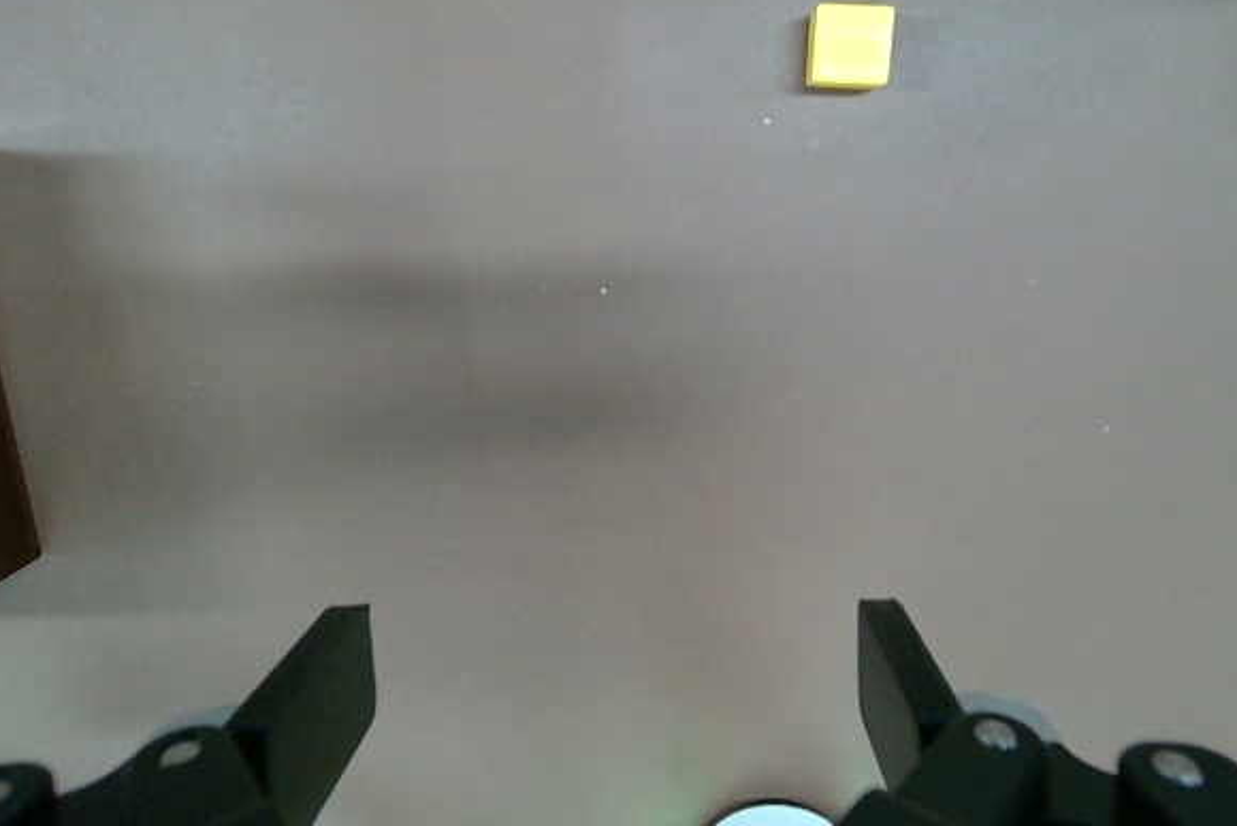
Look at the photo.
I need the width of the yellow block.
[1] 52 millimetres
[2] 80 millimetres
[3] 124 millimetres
[1]
